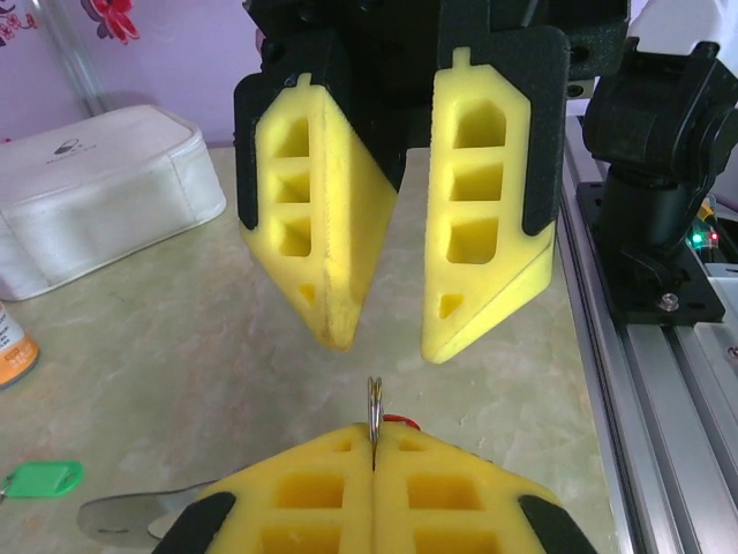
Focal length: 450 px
The estimated depth of pixel x=85, y=511 from the camera is 25.5 cm.
The distance separating pixel x=4, y=383 and pixel x=340, y=148 is roughly 37.4 cm.
Depth comparison of pixel x=75, y=470 and pixel x=340, y=148: the farther is pixel x=75, y=470.
The estimated depth of pixel x=4, y=383 from the camera is 34.4 cm.
A string stretched from pixel x=75, y=470 to pixel x=564, y=377 would measure 31.3 cm.
The camera sees pixel x=97, y=95 at a depth of 75.9 cm.
The distance from the camera to pixel x=61, y=403 comes out to 32.7 cm.
The depth of pixel x=564, y=377 is 28.9 cm.
